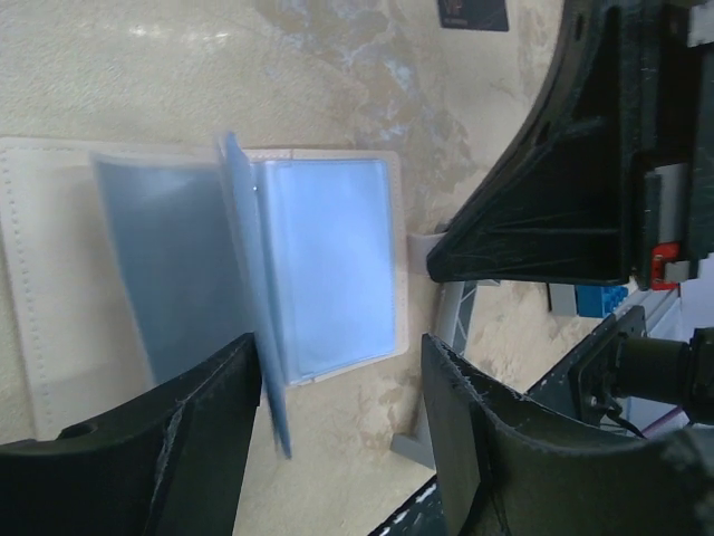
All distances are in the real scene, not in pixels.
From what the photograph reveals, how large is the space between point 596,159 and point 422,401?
163 millimetres

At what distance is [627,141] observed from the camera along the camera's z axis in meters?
0.135

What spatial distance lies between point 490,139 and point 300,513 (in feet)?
0.848

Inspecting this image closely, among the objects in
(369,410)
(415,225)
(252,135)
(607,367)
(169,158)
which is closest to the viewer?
(169,158)

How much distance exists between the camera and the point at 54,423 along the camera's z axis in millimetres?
137

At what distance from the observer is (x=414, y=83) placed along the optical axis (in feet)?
0.816

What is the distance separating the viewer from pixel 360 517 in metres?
0.229

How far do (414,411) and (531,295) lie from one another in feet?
0.510

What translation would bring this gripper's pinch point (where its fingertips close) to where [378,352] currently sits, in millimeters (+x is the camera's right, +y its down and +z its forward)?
(16, 18, 81)

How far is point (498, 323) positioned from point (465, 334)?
0.073 m

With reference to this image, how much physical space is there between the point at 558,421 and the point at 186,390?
0.245 feet

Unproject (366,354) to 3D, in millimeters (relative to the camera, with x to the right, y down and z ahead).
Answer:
(1, 42, 222)

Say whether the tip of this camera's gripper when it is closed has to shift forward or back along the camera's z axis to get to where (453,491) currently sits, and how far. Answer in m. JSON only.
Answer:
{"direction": "back", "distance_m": 0.049}

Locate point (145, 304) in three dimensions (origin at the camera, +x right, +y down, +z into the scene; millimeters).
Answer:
(-77, 11, 152)

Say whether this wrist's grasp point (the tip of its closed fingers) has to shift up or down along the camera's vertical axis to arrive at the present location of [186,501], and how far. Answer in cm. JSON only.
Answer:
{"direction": "down", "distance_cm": 1.9}

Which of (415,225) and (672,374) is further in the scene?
(672,374)

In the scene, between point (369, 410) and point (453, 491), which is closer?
point (453, 491)

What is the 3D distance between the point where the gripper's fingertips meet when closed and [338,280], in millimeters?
57

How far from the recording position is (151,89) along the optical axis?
0.506 ft

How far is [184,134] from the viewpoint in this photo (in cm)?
16.2

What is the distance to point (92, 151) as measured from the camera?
142mm

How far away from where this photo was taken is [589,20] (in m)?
0.122

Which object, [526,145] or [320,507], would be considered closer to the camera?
[526,145]

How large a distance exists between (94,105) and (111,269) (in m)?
0.055

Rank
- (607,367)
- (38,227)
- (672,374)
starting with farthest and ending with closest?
(607,367)
(672,374)
(38,227)

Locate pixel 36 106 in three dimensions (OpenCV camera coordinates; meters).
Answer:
(-0.101, -0.051, 0.132)

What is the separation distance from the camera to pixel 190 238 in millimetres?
162
